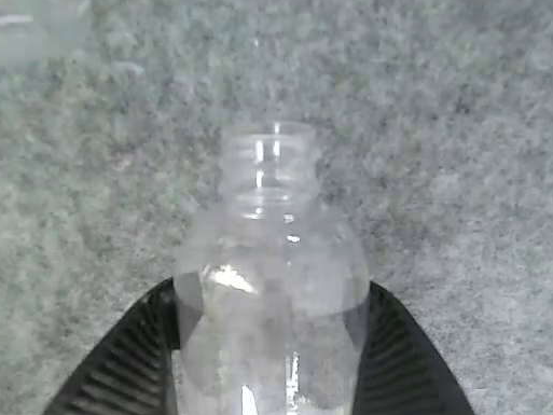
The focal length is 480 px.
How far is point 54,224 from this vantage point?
0.425 feet

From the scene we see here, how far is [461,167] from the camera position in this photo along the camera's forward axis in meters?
0.133

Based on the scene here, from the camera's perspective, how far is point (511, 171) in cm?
13.4

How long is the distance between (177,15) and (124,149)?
35 mm

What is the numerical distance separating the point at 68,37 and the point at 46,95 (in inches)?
0.58

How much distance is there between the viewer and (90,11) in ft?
0.373

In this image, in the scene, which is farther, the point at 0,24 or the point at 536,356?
the point at 536,356

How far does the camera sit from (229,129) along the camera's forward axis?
0.125m

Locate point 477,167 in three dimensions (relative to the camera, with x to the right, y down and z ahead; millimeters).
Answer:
(55, -11, 133)

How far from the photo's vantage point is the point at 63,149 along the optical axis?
0.124 meters

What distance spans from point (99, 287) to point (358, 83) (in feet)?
0.291

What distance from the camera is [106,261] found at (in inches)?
5.27

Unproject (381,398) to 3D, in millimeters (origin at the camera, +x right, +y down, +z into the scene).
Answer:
(19, 34, 87)

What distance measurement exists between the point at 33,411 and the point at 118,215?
68 mm

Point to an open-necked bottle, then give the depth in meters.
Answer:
[267,224], 0.117 meters

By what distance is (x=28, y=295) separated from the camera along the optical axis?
0.135 metres
